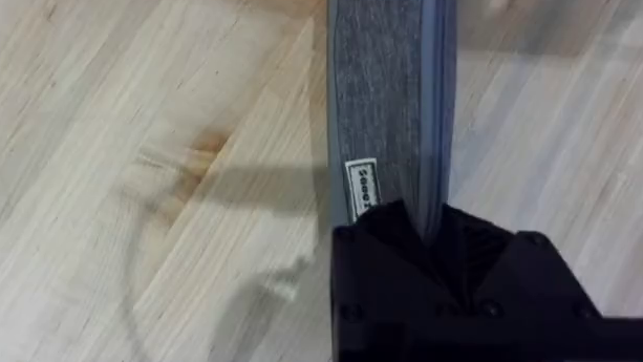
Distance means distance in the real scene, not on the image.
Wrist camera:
Query: Please compute the straight-line distance between the spot at pixel (x=161, y=93) and the spot at pixel (x=260, y=77).
Result: A string stretched from the spot at pixel (x=161, y=93) to the spot at pixel (x=260, y=77) would measure 6.8 cm.
Query: Tell me the distance from the viewpoint to the spot at pixel (x=80, y=210).
Result: The spot at pixel (x=80, y=210) sits 25.0 cm from the camera.
Query: How far is the spot at pixel (x=515, y=194) from me, looking through this camera?
Result: In this image, the depth of the spot at pixel (x=515, y=194) is roughly 27.3 cm.
Query: Depth reading at the spot at pixel (x=88, y=141)?
Result: The image puts the spot at pixel (x=88, y=141) at a depth of 25.4 cm.
Query: Where along the depth axis is the spot at pixel (x=611, y=43), counting from the camera?
Result: Seen from the camera, the spot at pixel (x=611, y=43) lies at a depth of 28.7 cm.
Query: How far is the spot at pixel (x=236, y=336) from where the picture was taken?
Result: From where the picture was taken, the spot at pixel (x=236, y=336) is about 25.2 cm away.
Query: Along the viewing direction, how far away is the spot at pixel (x=161, y=93)?
Result: The distance between the lens and the spot at pixel (x=161, y=93) is 26.0 cm.
